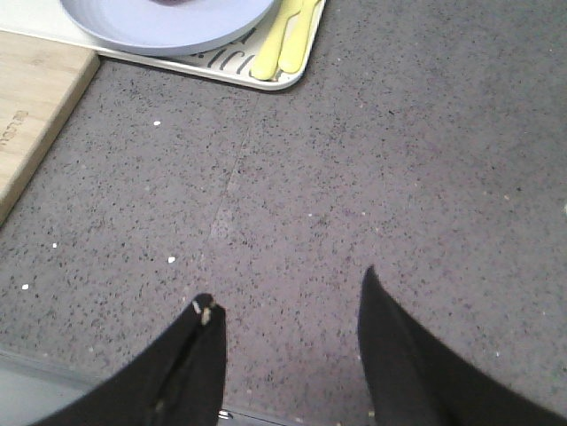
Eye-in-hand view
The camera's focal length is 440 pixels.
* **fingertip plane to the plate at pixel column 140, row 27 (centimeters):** 38.3
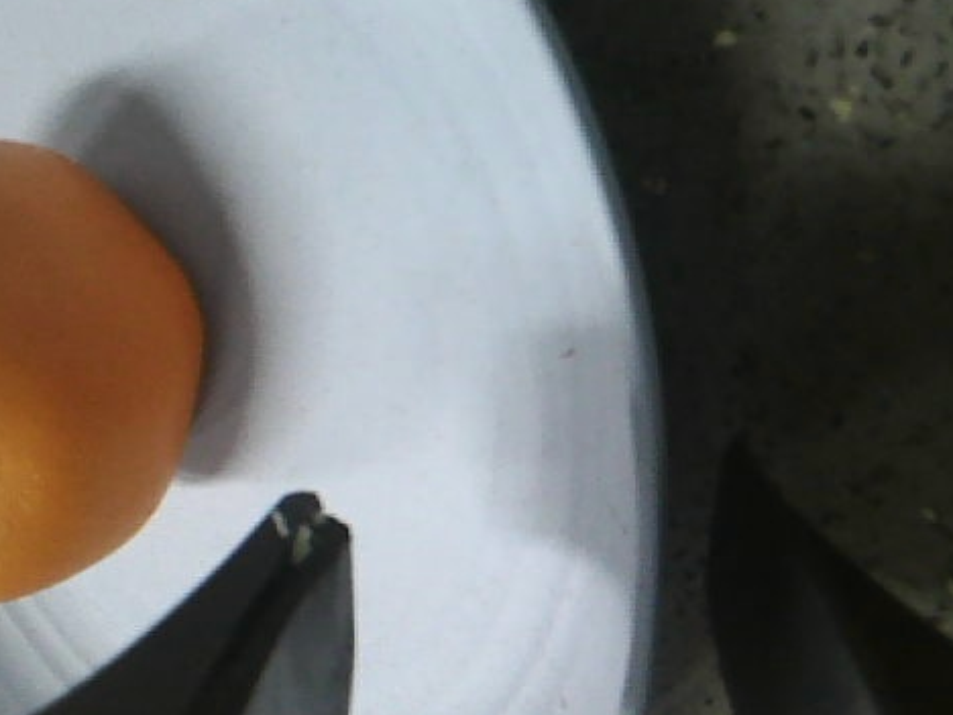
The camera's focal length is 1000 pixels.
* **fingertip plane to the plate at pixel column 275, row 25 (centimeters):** 6.7
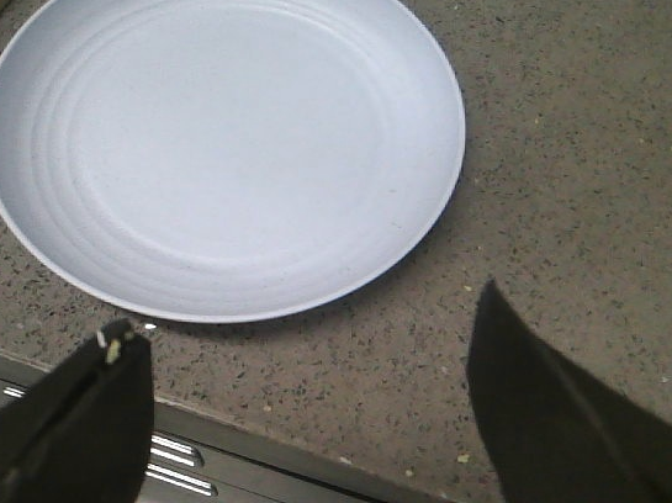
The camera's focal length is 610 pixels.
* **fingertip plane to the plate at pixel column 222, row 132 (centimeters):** 21.1
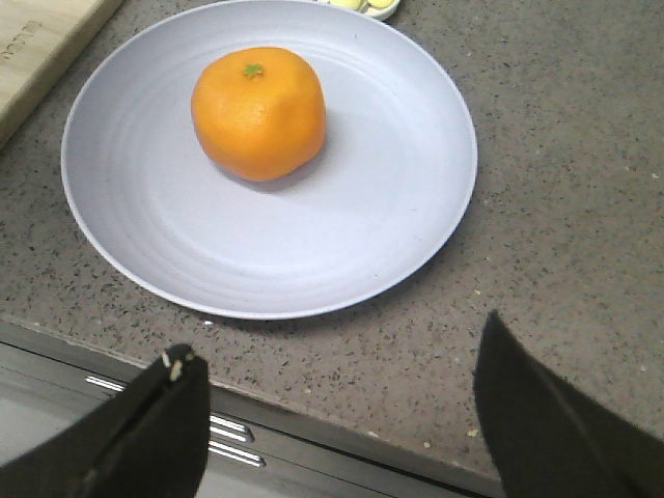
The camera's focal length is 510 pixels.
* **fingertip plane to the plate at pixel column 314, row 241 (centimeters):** 16.9
